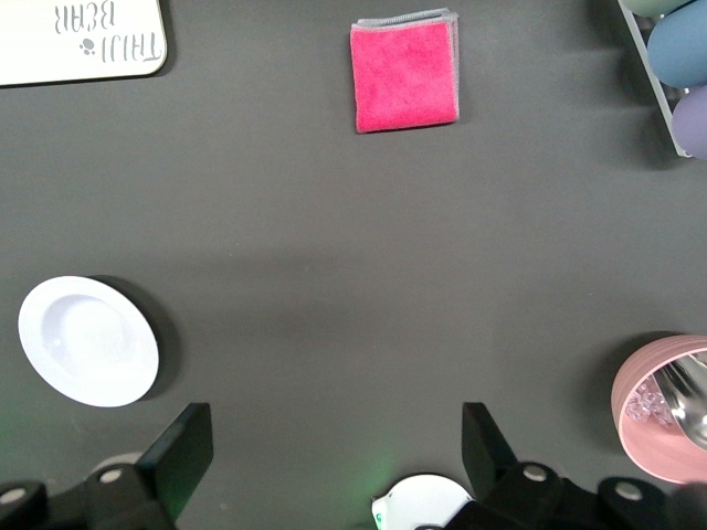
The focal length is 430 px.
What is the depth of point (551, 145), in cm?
50.5
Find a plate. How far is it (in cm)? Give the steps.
Location: (86, 339)
Endpoints: (35, 288), (142, 395)
Apparent span = √((142 − 35)² + (395 − 288)²) = 151 px
True span ≈ 22.0 cm
Depth = focal length × true span ÷ apparent span = 430 × 22.0 ÷ 151 = 62.6 cm
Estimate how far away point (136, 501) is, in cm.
9.5
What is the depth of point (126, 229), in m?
0.605
